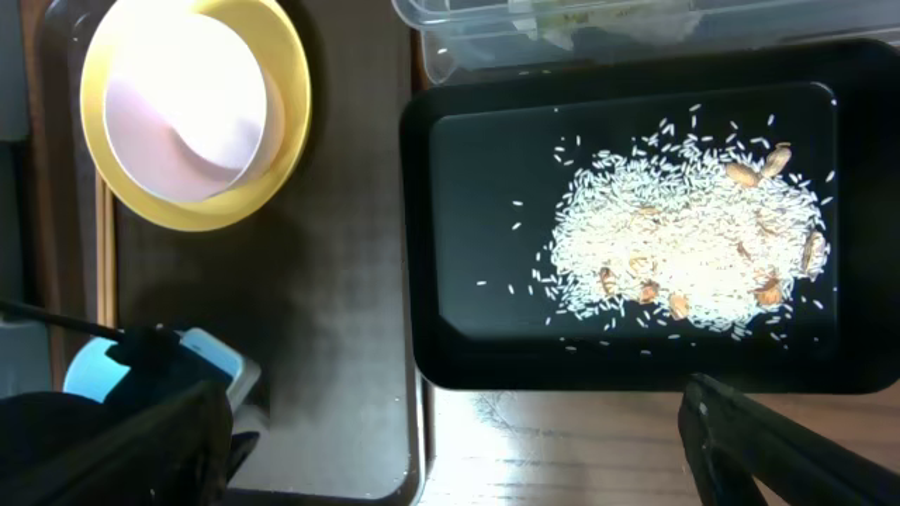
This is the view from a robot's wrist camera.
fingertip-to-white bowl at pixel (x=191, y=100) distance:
13.4 in
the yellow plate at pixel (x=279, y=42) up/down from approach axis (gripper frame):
up by 2.8 in
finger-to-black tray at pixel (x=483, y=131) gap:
9.5 in
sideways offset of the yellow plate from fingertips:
left by 4.6 in
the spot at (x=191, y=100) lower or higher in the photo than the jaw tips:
higher
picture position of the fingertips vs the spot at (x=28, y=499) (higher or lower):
higher
